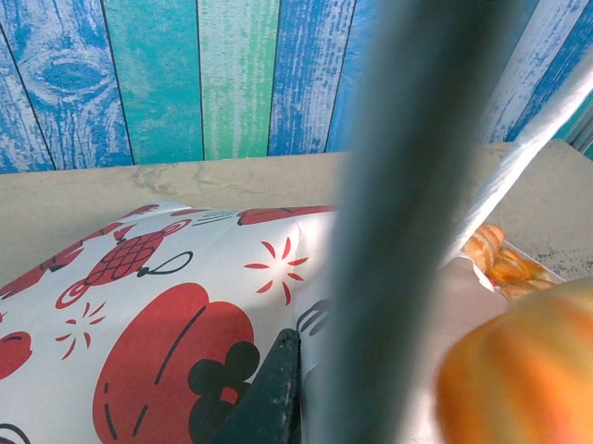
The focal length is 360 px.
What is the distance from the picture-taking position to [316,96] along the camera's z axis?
0.51 meters

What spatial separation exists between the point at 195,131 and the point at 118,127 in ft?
0.31

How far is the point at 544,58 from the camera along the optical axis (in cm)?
58.6

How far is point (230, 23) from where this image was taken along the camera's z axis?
417 millimetres

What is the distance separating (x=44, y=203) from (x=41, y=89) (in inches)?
5.09

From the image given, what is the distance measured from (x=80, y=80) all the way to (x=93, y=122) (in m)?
0.05

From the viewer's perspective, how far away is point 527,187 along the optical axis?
575mm

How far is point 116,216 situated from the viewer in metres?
0.41

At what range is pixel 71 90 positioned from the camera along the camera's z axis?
16.25 inches

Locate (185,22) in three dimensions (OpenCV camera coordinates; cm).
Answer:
(-12.6, -22.5, 40.2)

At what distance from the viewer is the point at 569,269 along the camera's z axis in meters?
0.45

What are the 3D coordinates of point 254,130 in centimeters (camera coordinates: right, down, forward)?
(-6.3, -13.2, 52.0)

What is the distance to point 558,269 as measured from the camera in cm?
45.0

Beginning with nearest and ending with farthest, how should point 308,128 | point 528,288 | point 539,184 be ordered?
point 528,288, point 308,128, point 539,184

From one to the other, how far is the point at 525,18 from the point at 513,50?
0.04 metres

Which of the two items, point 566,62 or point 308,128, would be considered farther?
point 566,62

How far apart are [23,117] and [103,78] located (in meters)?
0.10

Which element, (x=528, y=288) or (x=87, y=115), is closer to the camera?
(x=528, y=288)

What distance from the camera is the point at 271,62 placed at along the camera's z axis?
0.46 metres

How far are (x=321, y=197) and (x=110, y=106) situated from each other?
11.25 inches

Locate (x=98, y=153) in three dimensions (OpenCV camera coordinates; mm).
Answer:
(-262, -91, 472)

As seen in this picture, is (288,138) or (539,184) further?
(539,184)

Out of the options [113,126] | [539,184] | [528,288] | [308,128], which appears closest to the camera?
[528,288]
